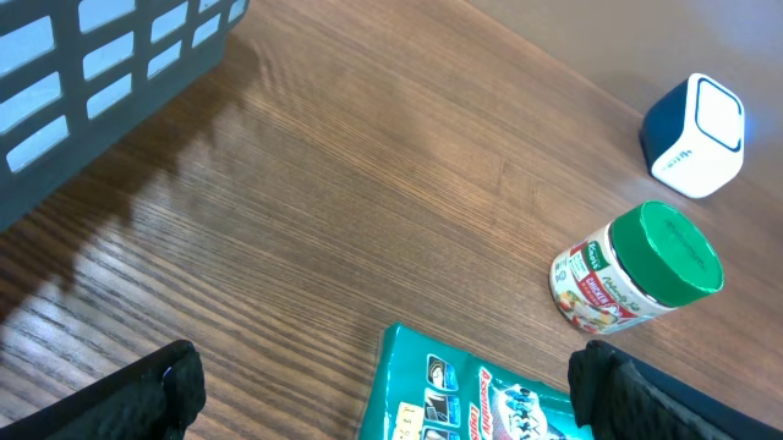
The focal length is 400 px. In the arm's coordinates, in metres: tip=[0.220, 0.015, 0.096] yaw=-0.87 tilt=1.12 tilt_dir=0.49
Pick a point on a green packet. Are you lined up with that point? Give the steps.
Green packet: at (447, 396)
Going straight down, the gripper lands at: (290, 425)
Offset right in the picture ≈ 0.070 m
Offset up in the picture ≈ 0.015 m
Picture right, in the arm's axes = (cos(yaw), sin(yaw)) = (cos(-0.87), sin(-0.87)) = (0.645, -0.764)
Picture up, in the arm's axes = (-sin(yaw), cos(yaw)) = (0.764, 0.645)
Move = offset right × picture right + offset up × picture up = 0.070 × (0.645, -0.764) + 0.015 × (0.764, 0.645) = (0.057, -0.044) m
New position = tip + move = (0.220, 0.015) + (0.057, -0.044) = (0.277, -0.029) m
Distance to move = √(0.057² + (-0.044)²) = 0.072 m
Lined up (within 0.02 m)? 0.072 ≥ 0.02, so no
